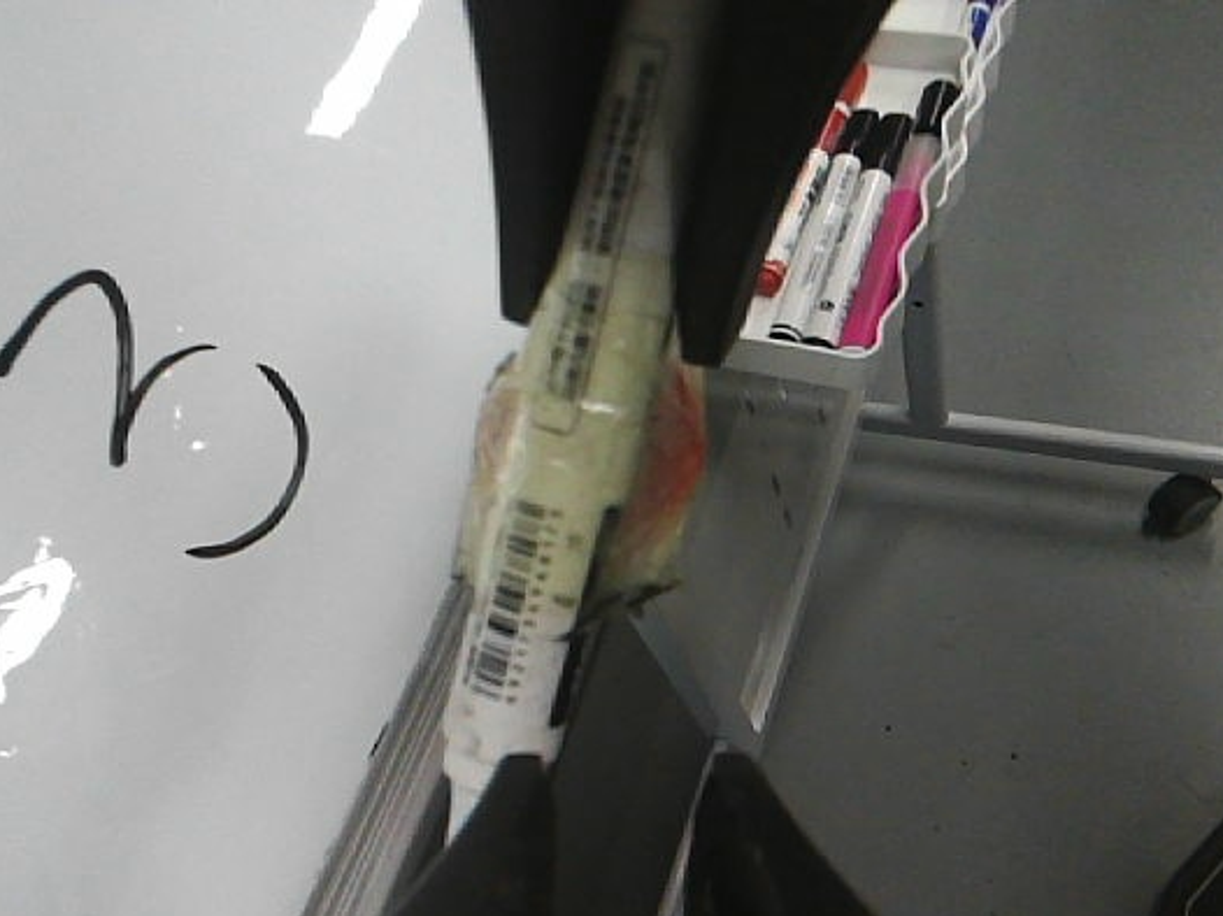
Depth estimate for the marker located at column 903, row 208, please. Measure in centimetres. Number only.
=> 52.6
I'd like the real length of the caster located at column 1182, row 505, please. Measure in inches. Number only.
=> 2.9
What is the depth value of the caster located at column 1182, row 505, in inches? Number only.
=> 43.1
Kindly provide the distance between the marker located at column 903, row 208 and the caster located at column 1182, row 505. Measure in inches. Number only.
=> 27.9
